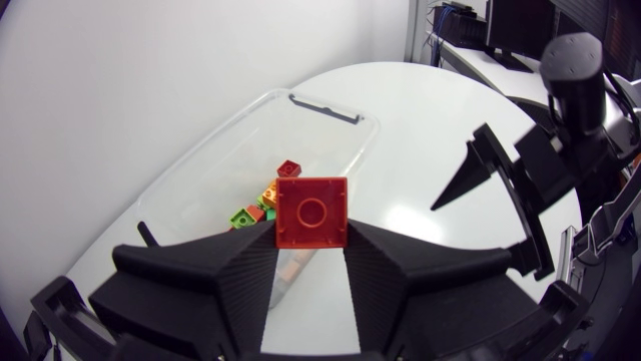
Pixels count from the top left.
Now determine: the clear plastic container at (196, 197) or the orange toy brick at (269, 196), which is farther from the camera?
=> The orange toy brick lies farther out.
